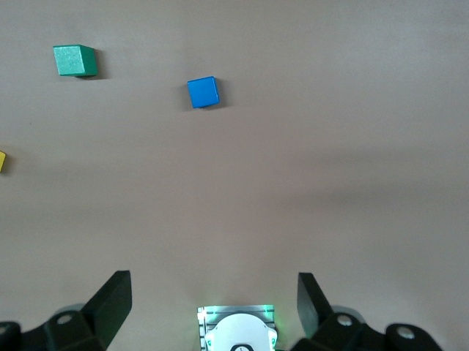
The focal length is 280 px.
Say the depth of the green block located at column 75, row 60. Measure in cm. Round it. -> 50
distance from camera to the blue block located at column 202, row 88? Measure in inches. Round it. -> 20
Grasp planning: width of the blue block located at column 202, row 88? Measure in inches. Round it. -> 2
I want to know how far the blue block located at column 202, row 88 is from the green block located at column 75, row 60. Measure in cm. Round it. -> 23
